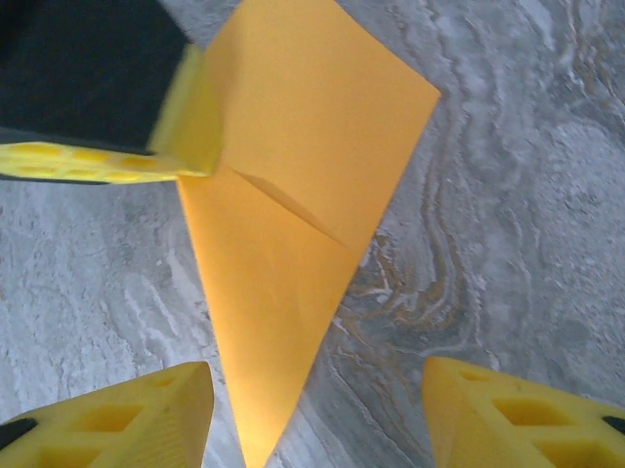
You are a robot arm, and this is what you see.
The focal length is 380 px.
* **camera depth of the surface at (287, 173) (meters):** 0.169
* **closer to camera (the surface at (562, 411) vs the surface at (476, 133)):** surface at (562, 411)
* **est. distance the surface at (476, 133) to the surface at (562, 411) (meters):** 0.150
